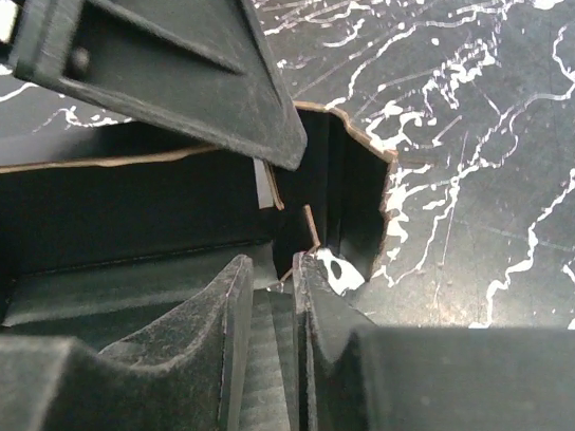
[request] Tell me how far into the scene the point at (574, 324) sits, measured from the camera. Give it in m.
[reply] 0.197 m
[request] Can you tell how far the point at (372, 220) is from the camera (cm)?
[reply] 17.9 cm
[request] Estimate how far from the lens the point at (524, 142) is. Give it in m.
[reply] 0.255 m
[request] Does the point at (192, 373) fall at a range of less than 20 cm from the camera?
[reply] yes
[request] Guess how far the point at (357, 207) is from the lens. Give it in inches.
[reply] 7.3 in
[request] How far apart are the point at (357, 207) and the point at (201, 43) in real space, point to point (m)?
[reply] 0.089 m
